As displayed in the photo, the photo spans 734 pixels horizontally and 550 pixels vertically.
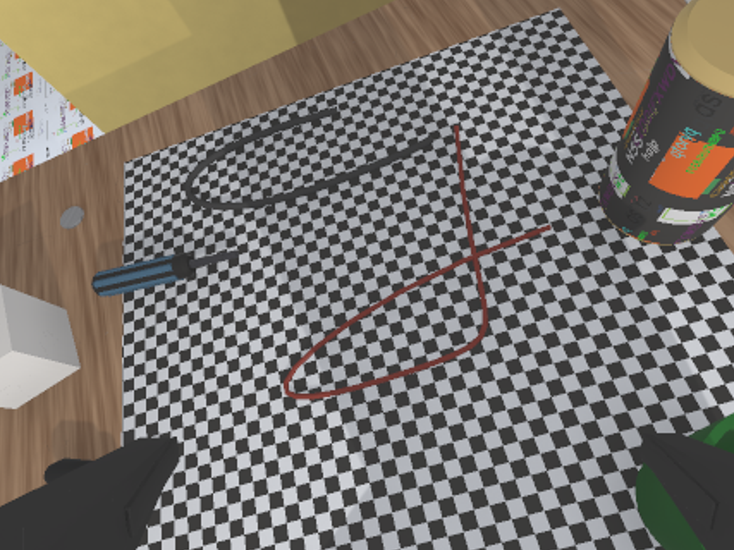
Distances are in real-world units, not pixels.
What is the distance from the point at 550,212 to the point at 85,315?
1.115ft

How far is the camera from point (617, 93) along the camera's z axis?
0.308 metres

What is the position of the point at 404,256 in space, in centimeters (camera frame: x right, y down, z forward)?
(2.5, -1.2, 29.4)

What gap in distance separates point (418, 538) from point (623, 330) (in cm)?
15.8

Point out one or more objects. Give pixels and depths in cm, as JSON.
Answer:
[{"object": "screwdriver", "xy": [152, 272], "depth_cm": 31.0}, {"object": "cube", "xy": [2, 349], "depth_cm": 26.9}, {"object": "can", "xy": [714, 110], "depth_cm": 17.0}, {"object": "coin", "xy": [71, 217], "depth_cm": 37.1}]

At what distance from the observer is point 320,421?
0.264m

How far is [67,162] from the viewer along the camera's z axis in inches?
15.83

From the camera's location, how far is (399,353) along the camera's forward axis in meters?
0.270

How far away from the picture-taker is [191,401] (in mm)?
287

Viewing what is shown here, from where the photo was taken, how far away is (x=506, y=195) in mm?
296

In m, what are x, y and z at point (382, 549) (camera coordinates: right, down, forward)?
(0.008, 0.142, 0.233)

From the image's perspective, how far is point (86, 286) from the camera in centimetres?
34.2

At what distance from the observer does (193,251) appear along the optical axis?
33.3cm

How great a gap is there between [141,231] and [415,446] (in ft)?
0.867
